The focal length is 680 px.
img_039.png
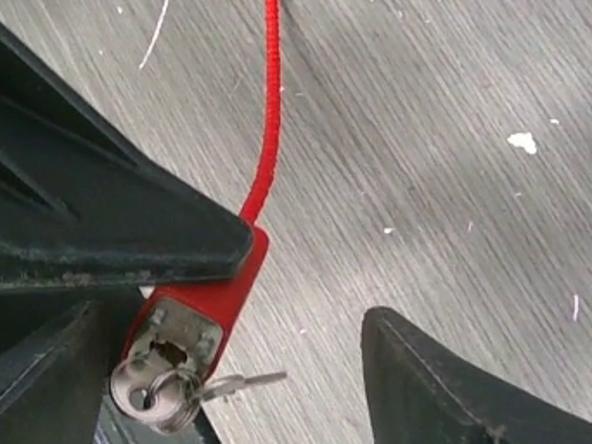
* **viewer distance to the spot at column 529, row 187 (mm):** 264
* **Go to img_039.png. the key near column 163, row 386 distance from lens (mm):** 137
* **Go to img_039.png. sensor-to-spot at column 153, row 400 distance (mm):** 137
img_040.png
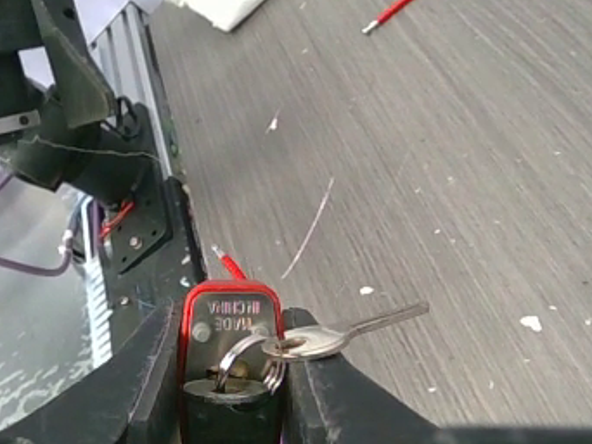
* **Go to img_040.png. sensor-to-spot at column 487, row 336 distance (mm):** 363
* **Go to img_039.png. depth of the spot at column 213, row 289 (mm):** 133
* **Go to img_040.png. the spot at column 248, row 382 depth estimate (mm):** 119
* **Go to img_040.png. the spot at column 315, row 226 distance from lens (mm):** 477
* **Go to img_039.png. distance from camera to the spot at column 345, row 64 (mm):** 287
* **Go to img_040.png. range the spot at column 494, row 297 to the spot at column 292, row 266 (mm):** 152
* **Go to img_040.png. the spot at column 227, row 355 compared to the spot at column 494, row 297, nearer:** spot at column 227, row 355
